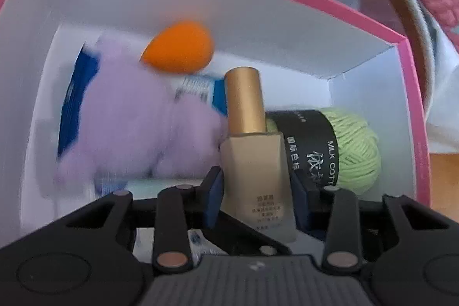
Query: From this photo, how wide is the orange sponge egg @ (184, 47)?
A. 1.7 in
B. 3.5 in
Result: A. 1.7 in
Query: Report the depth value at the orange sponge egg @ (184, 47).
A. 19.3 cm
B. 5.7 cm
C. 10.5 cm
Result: A. 19.3 cm
